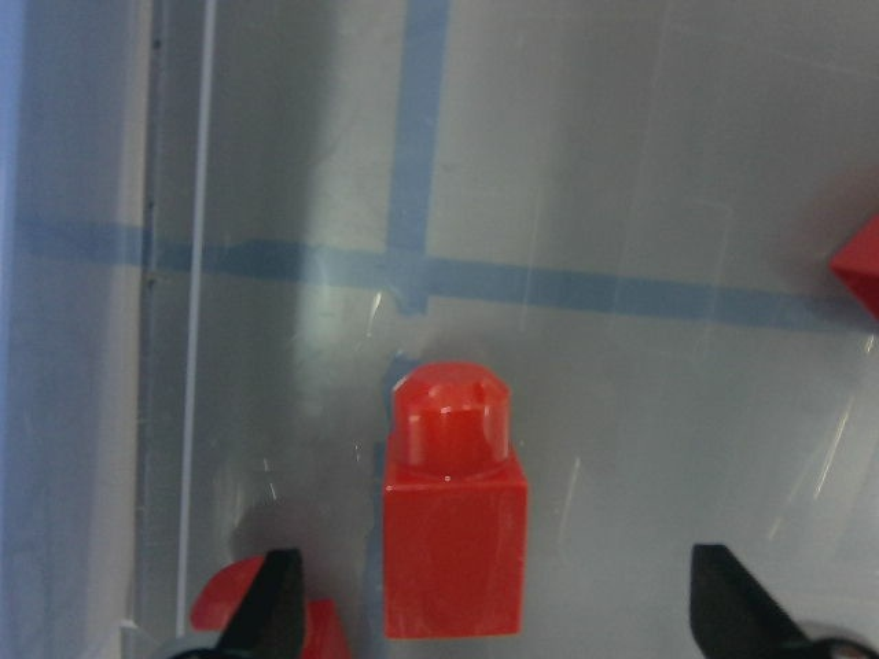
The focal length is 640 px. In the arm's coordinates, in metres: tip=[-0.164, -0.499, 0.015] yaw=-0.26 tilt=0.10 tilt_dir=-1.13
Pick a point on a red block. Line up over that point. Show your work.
Red block: pixel (453, 551)
Spot straight below the gripper: (492, 560)
Error right in the picture ≈ -0.010 m
Error up in the picture ≈ 0.016 m
Picture right, in the arm's axes = (cos(yaw), sin(yaw)) = (cos(-0.26), sin(-0.26)) = (0.966, -0.257)
Picture up, in the arm's axes = (-sin(yaw), cos(yaw)) = (0.257, 0.966)
Move = error right * picture right + error up * picture up = -0.010 * (0.966, -0.257) + 0.016 * (0.257, 0.966) = (-0.006, 0.018) m
Target = tip + move = (-0.164, -0.499) + (-0.006, 0.018) = (-0.170, -0.481) m
Distance to move = sqrt((-0.006)^2 + 0.018^2) = 0.019 m
Lined up to begin with (within 0.02 m)? 0.019 < 0.02, so yes
